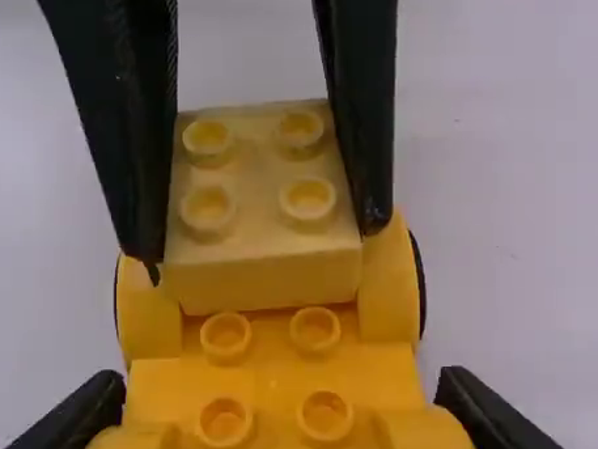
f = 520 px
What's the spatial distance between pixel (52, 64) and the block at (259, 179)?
17.2 cm.
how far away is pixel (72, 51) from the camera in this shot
6.4 cm.
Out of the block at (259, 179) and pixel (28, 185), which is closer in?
The block at (259, 179).
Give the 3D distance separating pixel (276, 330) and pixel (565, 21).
22.2 cm.
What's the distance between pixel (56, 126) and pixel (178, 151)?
10.9 cm.
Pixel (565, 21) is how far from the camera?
23.6 cm.
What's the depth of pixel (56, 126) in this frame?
18.3 cm.
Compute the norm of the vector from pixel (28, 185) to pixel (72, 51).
11.1 cm.
